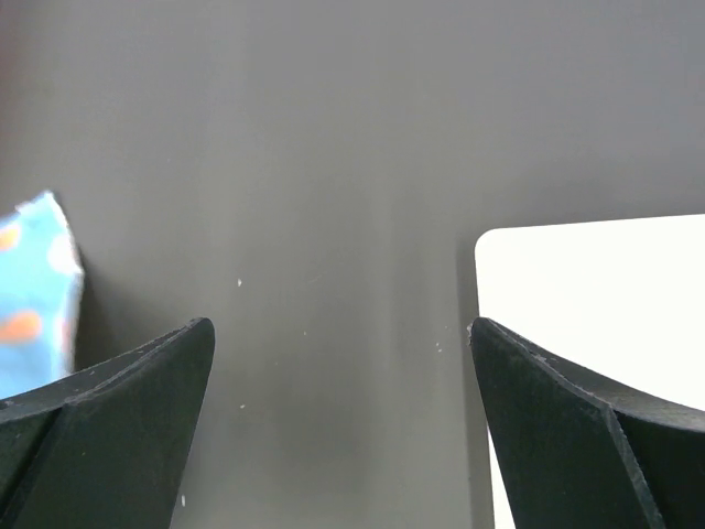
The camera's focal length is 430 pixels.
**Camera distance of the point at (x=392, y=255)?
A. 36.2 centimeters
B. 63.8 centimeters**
A.

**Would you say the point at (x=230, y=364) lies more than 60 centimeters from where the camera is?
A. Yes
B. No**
B.

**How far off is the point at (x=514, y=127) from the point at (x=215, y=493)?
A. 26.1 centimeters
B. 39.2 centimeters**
B.

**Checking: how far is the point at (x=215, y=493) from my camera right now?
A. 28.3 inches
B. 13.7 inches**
B.

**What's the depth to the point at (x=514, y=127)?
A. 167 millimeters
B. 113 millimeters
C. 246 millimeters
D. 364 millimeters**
D.

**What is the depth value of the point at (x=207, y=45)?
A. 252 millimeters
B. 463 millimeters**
B.

